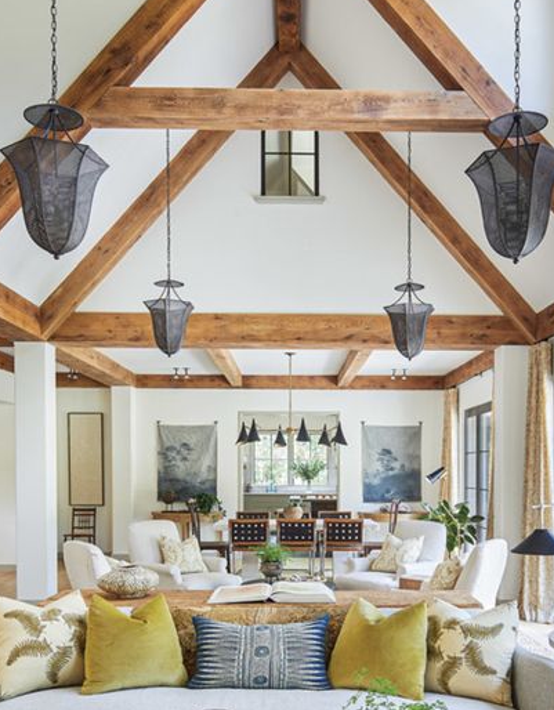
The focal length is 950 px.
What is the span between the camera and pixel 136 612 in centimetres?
421

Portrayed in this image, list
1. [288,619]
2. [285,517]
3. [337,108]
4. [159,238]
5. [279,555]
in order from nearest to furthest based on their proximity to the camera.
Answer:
[288,619] → [337,108] → [279,555] → [159,238] → [285,517]

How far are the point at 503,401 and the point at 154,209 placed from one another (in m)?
3.82

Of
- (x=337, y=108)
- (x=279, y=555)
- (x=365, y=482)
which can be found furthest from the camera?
(x=365, y=482)

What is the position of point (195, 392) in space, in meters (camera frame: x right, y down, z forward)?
(-1.20, 0.55, 14.04)

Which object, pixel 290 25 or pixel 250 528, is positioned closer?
pixel 290 25

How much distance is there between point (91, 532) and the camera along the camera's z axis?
14152mm

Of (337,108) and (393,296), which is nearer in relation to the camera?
(337,108)

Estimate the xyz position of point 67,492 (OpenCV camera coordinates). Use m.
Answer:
(-3.13, 2.04, 14.29)

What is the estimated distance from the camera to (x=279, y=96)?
5.65 meters

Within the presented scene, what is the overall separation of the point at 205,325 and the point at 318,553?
9.05 ft

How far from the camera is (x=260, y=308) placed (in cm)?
932

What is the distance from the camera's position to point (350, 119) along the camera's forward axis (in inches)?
222

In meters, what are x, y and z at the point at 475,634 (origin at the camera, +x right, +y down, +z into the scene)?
(0.82, 1.15, 3.97)

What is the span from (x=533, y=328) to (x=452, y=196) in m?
1.71

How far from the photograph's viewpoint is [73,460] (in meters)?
14.3

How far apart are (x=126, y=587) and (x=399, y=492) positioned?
30.1 ft

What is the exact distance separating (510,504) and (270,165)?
3935 mm

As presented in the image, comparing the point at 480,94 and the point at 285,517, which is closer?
the point at 480,94

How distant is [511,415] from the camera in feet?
30.3

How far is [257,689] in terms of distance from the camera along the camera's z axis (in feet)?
13.1

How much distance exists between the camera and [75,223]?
396 centimetres

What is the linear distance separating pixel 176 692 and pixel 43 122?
7.70 feet
